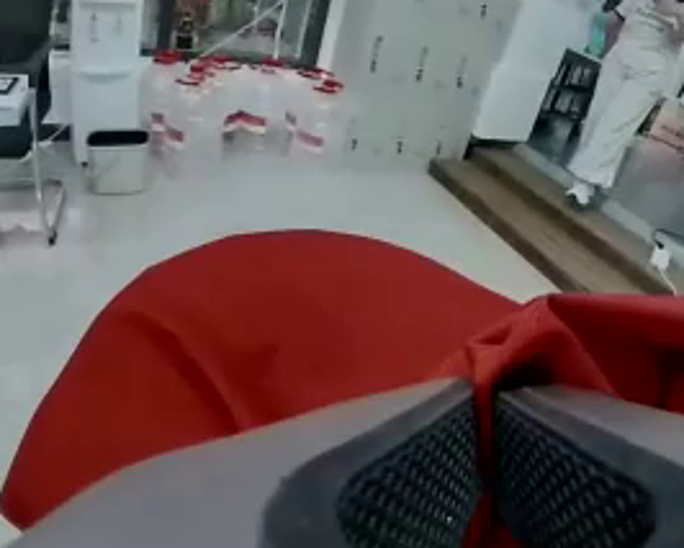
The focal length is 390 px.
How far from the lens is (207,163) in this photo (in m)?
1.794

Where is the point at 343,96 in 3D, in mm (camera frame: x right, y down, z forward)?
(-29, -878, 1844)

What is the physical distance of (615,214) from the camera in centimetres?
178.1

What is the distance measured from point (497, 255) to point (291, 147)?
1.183 metres

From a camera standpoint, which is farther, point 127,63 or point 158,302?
point 127,63

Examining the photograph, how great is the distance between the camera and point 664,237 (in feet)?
5.046

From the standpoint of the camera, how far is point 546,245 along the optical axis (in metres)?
1.675

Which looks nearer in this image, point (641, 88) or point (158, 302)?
point (158, 302)

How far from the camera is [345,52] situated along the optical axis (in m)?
1.866

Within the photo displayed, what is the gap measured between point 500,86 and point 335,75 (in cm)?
100.4

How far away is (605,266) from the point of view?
1581 mm

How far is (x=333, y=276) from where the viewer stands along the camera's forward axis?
1.591ft

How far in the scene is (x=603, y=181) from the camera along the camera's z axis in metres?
1.785

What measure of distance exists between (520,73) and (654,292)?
155.0 cm

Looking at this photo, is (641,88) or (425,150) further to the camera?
(425,150)

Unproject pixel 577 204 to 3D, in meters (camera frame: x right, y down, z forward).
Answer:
(1.314, -0.366, 1.884)

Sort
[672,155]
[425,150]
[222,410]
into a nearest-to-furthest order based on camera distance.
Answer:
[222,410]
[425,150]
[672,155]

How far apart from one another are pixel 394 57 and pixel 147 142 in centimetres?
119.8

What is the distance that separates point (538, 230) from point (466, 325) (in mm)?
1601

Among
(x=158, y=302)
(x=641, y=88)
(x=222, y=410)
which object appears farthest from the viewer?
(x=641, y=88)

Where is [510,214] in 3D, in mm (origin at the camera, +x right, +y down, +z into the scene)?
(863, -294, 1862)

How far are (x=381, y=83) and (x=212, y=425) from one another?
6.138 feet

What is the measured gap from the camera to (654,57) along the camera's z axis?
4.377 feet
